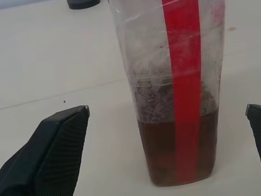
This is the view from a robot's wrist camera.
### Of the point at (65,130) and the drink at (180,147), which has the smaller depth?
point at (65,130)

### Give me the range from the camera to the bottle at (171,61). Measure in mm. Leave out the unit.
105

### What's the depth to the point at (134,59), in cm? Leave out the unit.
10.9

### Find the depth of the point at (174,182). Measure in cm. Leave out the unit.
14.9

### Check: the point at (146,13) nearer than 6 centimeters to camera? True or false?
False.

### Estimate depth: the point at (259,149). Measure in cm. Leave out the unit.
9.2

